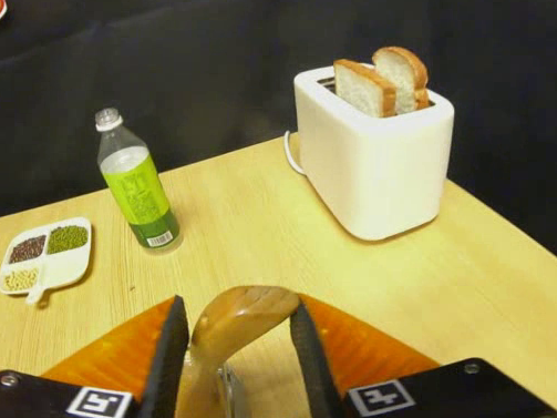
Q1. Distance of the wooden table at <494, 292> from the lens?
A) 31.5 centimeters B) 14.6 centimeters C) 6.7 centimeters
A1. A

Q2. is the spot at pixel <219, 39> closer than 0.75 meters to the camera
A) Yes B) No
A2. A

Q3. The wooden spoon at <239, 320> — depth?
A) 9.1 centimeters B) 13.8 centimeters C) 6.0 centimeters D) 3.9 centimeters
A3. B

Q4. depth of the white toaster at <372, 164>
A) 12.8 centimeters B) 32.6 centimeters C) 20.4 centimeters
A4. B

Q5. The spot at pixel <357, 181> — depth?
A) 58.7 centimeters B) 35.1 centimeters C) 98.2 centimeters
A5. B

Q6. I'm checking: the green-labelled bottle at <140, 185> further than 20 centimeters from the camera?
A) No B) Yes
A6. B

